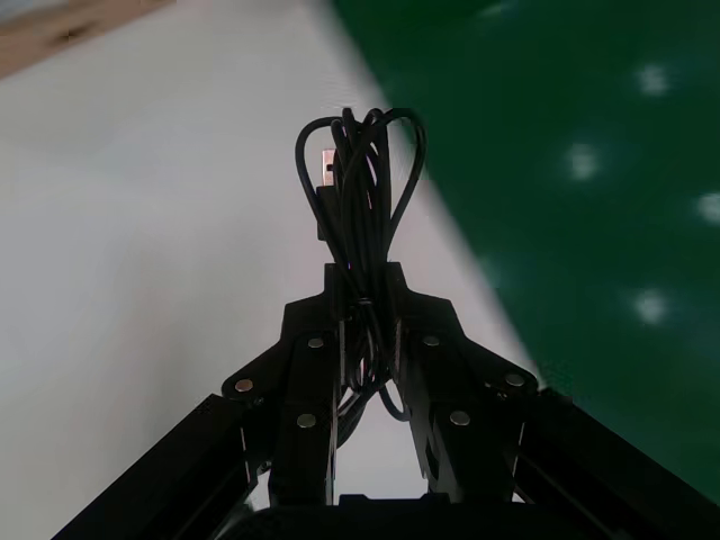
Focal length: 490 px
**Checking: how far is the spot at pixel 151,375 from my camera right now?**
29.6 cm.

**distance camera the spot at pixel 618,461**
8.2 cm.

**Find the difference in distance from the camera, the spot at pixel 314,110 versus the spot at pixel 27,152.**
9.9 cm.

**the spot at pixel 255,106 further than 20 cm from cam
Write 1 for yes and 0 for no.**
1

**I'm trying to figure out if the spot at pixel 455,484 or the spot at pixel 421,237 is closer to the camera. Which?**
The spot at pixel 455,484.

